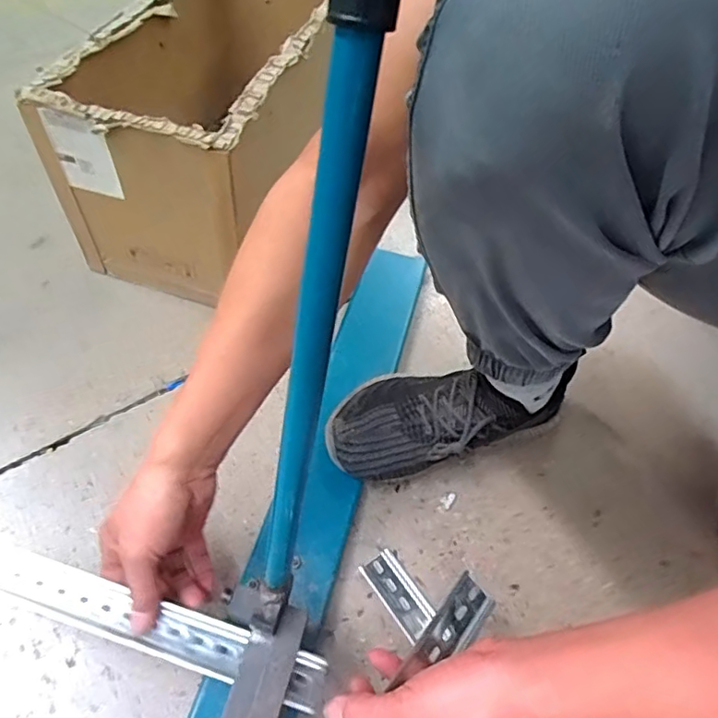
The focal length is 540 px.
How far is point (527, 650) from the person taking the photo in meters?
0.34

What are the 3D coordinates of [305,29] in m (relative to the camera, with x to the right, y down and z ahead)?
(-0.065, -0.398, 0.635)

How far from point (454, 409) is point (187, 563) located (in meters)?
0.29

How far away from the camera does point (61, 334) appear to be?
66.4cm

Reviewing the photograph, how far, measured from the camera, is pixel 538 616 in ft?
1.78

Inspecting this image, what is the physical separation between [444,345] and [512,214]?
1.547ft

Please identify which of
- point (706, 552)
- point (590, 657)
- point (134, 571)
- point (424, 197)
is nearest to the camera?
point (424, 197)

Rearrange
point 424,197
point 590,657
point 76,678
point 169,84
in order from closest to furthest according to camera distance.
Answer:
point 424,197, point 590,657, point 76,678, point 169,84

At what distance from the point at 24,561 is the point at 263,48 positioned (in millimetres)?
775

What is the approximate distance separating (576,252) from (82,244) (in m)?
0.64

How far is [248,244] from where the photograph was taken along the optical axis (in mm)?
391

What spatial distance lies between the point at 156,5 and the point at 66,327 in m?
0.43

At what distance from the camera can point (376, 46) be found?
0.671 feet

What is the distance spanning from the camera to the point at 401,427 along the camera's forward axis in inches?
22.41

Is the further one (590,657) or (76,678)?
(76,678)

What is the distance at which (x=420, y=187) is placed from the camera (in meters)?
0.26

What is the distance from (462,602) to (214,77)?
30.29 inches

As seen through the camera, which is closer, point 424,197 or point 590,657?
point 424,197

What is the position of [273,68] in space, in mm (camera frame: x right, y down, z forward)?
(-94, -318, 575)

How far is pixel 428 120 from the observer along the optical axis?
224mm

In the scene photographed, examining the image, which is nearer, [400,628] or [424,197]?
[424,197]

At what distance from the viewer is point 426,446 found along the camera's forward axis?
56.1cm

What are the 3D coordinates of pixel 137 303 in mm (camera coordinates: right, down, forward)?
(-295, -75, 705)
